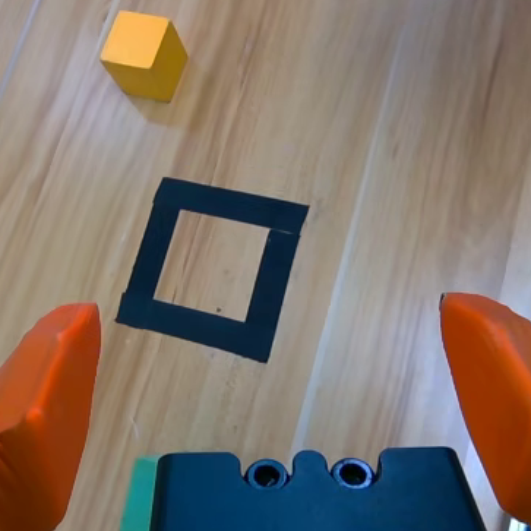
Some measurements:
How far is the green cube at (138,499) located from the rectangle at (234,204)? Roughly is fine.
0.19 meters

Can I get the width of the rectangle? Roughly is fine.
0.10 meters

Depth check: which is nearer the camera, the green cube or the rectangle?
The green cube

